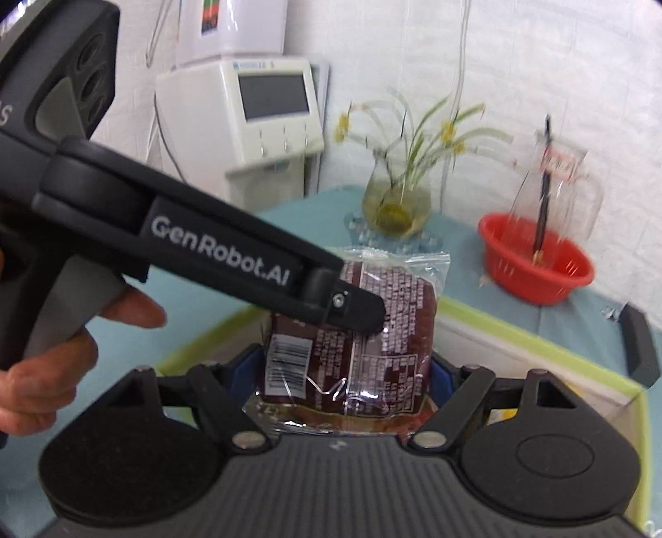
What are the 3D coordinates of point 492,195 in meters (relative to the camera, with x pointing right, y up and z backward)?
(0.265, 0.137, -0.479)

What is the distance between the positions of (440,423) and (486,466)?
1.8 centimetres

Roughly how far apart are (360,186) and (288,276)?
618mm

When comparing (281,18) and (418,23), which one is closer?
(418,23)

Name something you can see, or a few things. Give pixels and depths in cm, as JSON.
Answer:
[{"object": "white machine", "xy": [248, 120], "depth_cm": 50.4}]

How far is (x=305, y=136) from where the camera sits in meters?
0.610

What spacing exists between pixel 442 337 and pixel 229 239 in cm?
18.8

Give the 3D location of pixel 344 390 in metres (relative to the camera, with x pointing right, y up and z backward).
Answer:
(0.002, -0.046, -0.117)

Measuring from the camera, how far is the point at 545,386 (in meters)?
0.074

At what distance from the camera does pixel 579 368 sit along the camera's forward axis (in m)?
0.160

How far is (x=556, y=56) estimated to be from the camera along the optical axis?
295mm

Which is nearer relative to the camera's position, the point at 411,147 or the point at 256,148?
the point at 411,147

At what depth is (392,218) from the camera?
1.504 ft

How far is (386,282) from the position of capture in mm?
136

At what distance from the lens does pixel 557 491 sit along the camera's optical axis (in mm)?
33

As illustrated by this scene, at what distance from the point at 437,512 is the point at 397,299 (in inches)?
3.91

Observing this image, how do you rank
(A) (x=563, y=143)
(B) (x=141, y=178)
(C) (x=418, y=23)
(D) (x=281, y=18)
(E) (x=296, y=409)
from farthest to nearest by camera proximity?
(D) (x=281, y=18)
(C) (x=418, y=23)
(A) (x=563, y=143)
(E) (x=296, y=409)
(B) (x=141, y=178)

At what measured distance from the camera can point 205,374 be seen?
0.272 feet
